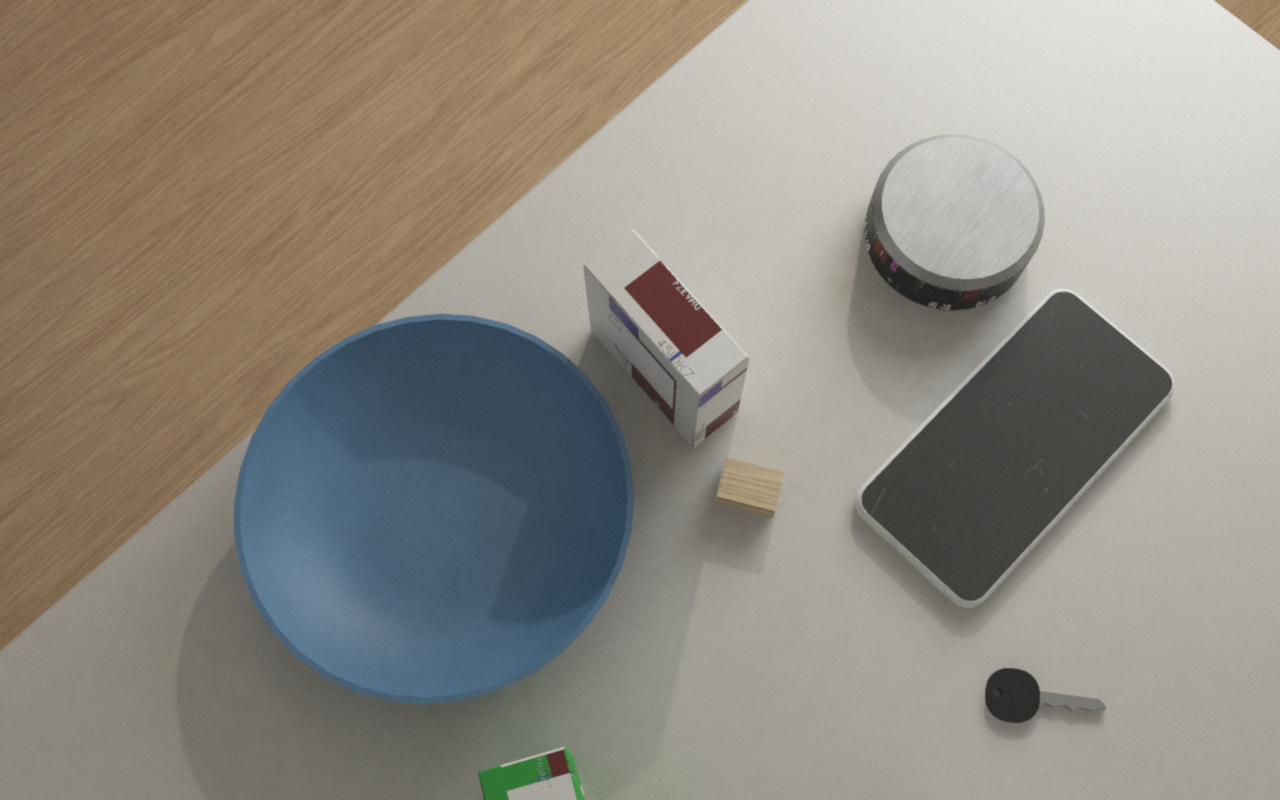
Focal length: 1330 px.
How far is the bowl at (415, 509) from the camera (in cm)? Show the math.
Physical size ~ 18.2 cm
Endpoints: (234, 509), (632, 509)
Size in the image = 632 - 234 = 398 px
Depth = focal length * physical size / size in the image = 1330 * 18.2 / 398 = 60.8 cm
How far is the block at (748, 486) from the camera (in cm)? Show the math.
Physical size ~ 2.8 cm
Endpoints: (720, 480), (778, 494)
Size in the image = sqrt((778 - 720)**2 + (494 - 480)**2) = 60 px
Depth = focal length * physical size / size in the image = 1330 * 2.8 / 60 = 62.1 cm
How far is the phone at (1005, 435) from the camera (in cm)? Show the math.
Physical size ~ 7.7 cm
Endpoints: (955, 389), (1075, 500)
Size in the image = sqrt((1075 - 955)**2 + (500 - 389)**2) = 163 px
Depth = focal length * physical size / size in the image = 1330 * 7.7 / 163 = 62.8 cm
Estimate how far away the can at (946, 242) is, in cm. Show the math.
Physical size ~ 8.9 cm
Endpoints: (923, 305), (985, 140)
Size in the image = sqrt((985 - 923)**2 + (305 - 140)**2) = 176 px
Depth = focal length * physical size / size in the image = 1330 * 8.9 / 176 = 67.3 cm
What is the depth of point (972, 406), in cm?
64.9
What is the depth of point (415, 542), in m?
0.63
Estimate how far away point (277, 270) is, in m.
1.42
